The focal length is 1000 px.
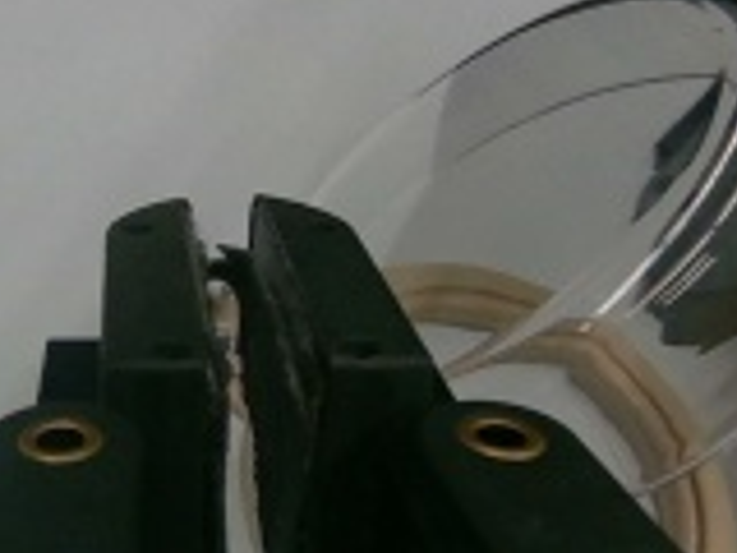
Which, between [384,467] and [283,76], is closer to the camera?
[384,467]

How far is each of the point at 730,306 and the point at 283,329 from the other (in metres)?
0.071

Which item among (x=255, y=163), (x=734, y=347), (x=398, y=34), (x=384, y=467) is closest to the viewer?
(x=384, y=467)

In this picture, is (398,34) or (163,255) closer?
(163,255)

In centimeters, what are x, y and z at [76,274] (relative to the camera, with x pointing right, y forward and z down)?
(-8.2, 27.3, -0.1)

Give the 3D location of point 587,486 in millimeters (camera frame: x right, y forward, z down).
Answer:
(15, 74, 15)

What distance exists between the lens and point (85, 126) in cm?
30.7

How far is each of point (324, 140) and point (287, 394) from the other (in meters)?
0.252

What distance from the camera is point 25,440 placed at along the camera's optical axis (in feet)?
0.233

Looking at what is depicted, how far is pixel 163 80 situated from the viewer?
1.082 feet

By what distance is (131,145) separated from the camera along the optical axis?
30.9 centimetres

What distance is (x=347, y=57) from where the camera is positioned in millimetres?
367

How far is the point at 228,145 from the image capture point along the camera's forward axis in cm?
32.2

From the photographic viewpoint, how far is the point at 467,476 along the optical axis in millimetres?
73

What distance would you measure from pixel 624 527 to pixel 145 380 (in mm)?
36

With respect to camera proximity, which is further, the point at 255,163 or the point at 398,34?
the point at 398,34

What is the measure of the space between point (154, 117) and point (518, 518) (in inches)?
10.65

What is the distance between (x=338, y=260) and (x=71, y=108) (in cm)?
23.4

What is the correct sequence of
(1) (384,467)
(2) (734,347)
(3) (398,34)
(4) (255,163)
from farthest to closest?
(3) (398,34)
(4) (255,163)
(2) (734,347)
(1) (384,467)

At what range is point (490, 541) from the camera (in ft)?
0.219

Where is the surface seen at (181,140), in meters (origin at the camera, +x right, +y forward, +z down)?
(-0.060, 0.317, -0.044)

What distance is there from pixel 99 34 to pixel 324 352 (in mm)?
279

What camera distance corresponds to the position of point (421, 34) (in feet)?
1.269
